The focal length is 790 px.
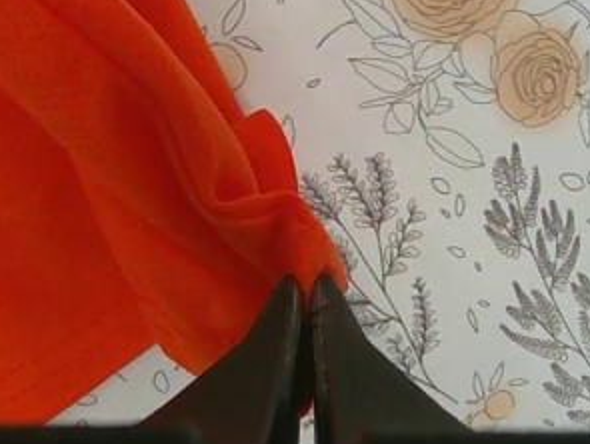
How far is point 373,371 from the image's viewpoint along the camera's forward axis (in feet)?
0.321

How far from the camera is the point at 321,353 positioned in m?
0.104

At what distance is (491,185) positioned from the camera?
8.78 inches

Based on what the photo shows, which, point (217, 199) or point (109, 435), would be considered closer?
point (109, 435)

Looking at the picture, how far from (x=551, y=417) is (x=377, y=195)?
103 mm

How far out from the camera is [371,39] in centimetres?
20.1

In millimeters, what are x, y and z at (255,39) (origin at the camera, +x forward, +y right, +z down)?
(194, -10, -45)

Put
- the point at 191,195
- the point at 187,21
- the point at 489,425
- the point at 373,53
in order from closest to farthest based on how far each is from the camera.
the point at 191,195 < the point at 187,21 < the point at 373,53 < the point at 489,425

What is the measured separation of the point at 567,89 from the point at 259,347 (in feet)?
0.490

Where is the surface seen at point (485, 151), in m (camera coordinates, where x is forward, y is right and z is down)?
(0.219, 0.053, -0.020)

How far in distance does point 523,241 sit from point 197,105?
0.124 metres

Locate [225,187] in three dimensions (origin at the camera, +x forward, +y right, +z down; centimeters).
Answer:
(15.2, -1.3, -0.7)

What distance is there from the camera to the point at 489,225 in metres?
0.227

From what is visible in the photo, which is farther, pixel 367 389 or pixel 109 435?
pixel 367 389

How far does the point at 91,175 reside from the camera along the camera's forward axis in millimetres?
151

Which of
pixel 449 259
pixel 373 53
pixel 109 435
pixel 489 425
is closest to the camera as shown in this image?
pixel 109 435

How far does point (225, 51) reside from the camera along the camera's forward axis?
193 millimetres

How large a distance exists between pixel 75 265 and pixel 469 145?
0.359 ft

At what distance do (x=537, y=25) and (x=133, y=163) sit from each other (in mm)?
123

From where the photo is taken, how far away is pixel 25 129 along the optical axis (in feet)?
0.589

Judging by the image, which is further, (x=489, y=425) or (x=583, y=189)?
(x=489, y=425)

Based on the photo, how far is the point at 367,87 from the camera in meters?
0.205
